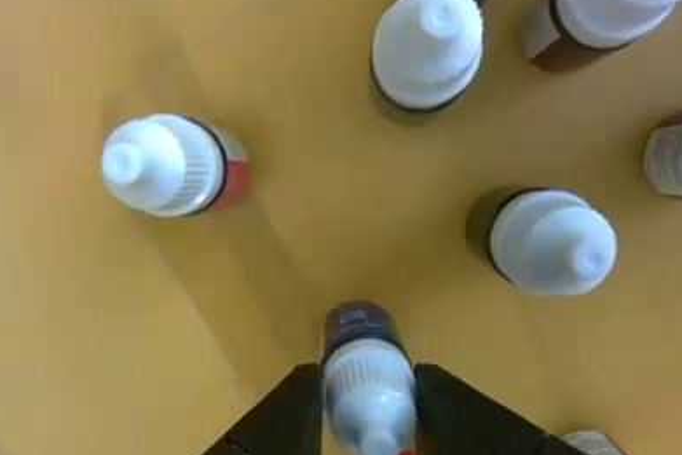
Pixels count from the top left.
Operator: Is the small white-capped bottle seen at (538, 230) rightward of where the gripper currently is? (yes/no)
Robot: yes
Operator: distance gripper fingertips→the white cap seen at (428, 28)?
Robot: The gap is 0.064 m.
